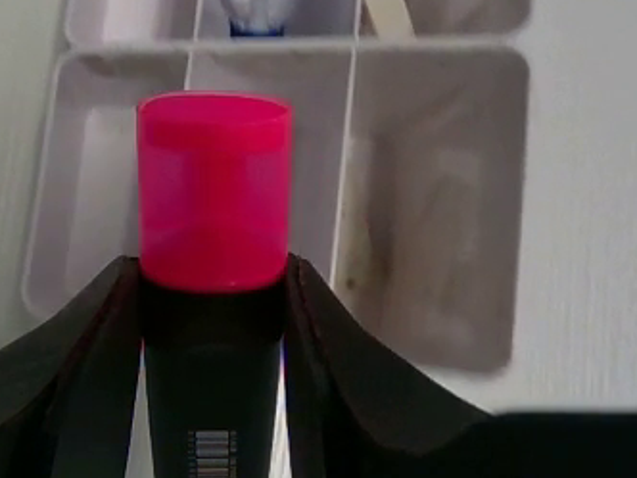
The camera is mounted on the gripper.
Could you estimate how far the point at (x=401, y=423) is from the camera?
7.5 cm
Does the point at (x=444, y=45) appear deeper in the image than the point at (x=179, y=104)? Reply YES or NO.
YES
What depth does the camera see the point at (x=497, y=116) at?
23.1 cm
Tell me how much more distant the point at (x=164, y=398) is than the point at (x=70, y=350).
5.0 cm
